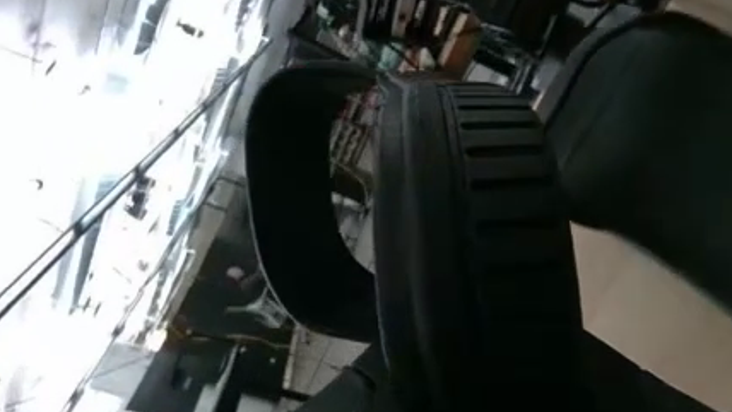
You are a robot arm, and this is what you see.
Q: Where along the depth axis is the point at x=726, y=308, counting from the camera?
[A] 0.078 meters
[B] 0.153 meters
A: [B]
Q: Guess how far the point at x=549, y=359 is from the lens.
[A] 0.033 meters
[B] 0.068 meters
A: [B]
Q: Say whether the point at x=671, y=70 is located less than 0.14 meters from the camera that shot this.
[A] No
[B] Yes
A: [A]
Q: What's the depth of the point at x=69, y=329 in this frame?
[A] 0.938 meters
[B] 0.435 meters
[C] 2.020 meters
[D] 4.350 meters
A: [D]
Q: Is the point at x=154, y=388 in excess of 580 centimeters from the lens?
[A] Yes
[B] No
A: [B]
